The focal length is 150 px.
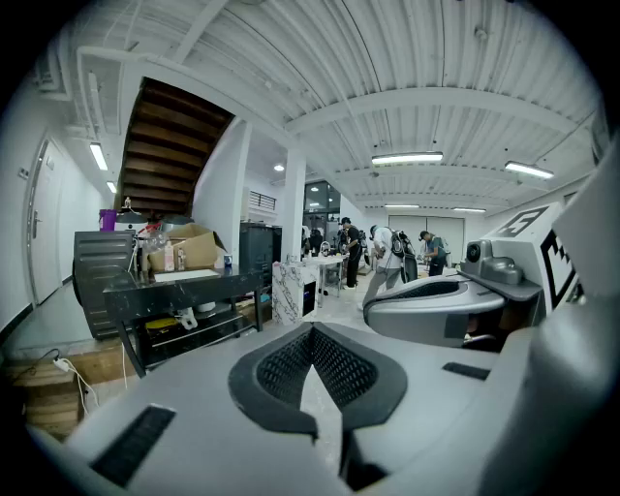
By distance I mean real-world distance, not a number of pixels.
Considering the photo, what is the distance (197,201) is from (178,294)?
2545mm

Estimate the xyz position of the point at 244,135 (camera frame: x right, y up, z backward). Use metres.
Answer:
(-0.845, 1.474, -1.514)

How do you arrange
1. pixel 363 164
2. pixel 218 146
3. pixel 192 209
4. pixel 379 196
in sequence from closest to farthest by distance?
pixel 218 146
pixel 192 209
pixel 363 164
pixel 379 196

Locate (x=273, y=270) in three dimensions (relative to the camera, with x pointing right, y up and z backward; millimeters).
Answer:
(-472, -283, -1849)

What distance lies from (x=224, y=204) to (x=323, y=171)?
2.218m

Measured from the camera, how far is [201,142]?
158.4cm

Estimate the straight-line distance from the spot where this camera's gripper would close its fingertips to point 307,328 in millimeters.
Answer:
18

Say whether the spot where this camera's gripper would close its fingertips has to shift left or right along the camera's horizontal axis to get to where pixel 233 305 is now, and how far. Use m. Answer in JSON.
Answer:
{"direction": "left", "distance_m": 0.814}

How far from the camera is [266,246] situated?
211.1 cm

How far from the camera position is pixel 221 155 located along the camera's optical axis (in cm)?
182.7

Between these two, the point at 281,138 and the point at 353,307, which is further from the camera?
the point at 353,307

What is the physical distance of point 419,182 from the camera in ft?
10.951

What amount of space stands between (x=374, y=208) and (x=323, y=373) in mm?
6297

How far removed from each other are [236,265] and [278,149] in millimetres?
3013

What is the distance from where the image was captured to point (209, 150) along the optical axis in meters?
1.714

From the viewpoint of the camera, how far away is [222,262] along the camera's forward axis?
1133mm

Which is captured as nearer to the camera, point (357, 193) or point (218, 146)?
point (218, 146)

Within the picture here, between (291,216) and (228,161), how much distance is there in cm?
121.6

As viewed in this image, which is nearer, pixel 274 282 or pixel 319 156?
pixel 274 282

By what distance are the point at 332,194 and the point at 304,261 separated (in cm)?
372.9

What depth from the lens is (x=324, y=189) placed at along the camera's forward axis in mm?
5330

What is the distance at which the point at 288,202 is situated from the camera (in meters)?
2.219

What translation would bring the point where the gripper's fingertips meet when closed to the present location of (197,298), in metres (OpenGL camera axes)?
(-0.660, -0.235, -0.588)

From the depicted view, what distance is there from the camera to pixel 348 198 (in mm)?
4597

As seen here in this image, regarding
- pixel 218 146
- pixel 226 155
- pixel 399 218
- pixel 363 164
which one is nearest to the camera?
pixel 226 155

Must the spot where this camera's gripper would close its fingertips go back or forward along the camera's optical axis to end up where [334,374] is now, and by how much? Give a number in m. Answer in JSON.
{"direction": "back", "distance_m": 0.036}

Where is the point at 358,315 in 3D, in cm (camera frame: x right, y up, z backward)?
(76.8, -104.7, -212.5)
